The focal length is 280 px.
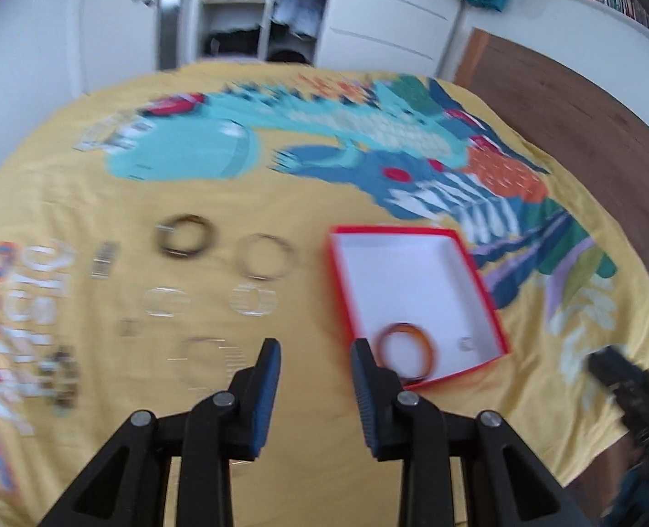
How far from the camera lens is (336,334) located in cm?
30.1

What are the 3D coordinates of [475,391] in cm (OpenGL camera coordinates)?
(18.4, -15.2, -27.9)

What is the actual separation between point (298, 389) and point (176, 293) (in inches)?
6.92

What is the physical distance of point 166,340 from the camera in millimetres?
255

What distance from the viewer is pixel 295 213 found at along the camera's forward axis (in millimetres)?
407

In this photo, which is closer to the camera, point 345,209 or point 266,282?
point 266,282

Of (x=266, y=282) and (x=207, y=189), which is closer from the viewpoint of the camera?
(x=266, y=282)

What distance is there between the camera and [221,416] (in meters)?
0.066

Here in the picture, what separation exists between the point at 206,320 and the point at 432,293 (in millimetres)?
290

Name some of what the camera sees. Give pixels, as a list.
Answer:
- amber bangle (405,351)

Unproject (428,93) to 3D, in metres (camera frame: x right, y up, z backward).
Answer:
(0.395, 0.645, -0.869)

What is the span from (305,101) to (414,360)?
2.389 ft

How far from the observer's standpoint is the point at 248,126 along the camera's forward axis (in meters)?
0.557

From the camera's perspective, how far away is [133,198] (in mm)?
362

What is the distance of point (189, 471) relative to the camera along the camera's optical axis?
1.79 inches

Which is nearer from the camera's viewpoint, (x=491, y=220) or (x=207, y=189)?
(x=207, y=189)

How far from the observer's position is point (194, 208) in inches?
14.66
